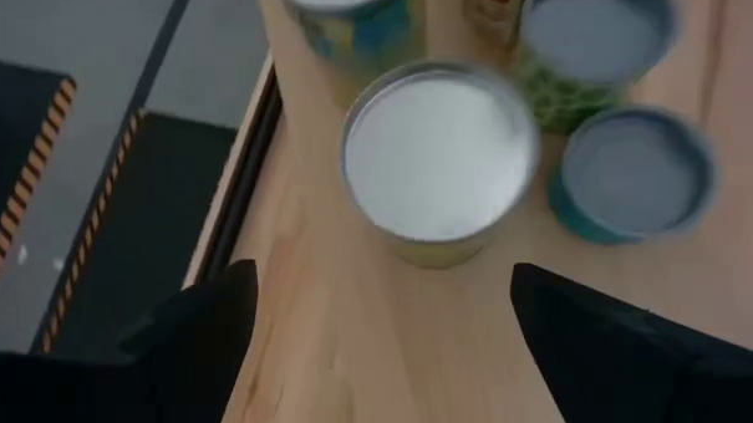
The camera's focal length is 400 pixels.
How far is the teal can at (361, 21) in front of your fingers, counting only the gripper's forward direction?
92 mm more.

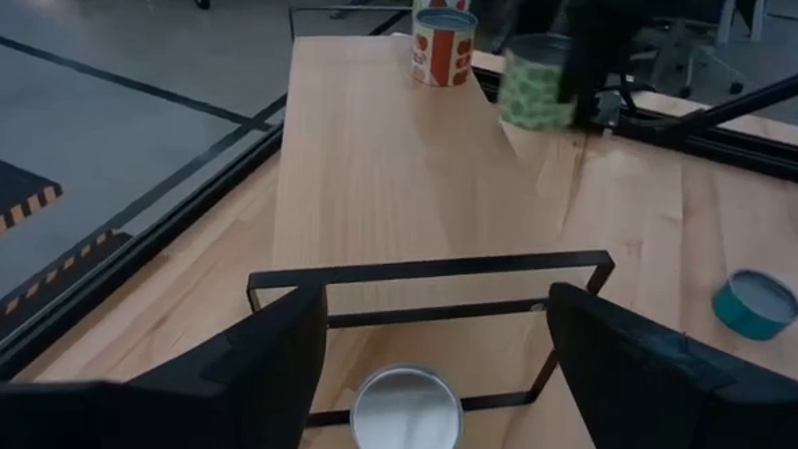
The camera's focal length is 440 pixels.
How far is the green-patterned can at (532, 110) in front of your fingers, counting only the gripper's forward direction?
274 mm more.

